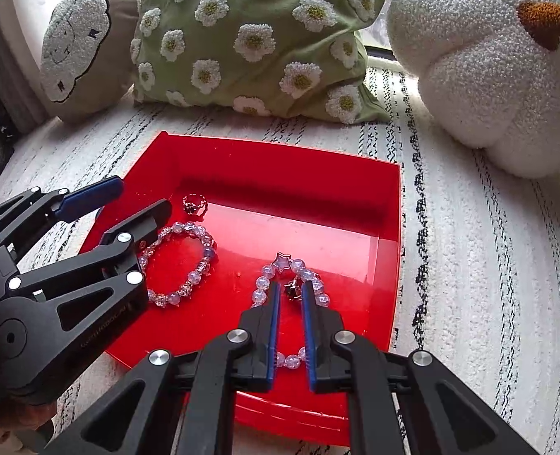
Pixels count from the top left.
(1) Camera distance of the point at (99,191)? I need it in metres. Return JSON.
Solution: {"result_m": 0.140}
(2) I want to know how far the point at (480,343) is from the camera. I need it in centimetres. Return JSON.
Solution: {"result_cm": 13.8}
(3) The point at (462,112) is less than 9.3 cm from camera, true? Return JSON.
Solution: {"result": false}
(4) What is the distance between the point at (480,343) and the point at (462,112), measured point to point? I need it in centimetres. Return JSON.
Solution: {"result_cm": 22.6}
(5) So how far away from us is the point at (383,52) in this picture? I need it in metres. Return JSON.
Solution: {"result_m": 0.351}
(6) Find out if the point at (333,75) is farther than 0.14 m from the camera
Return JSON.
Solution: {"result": true}
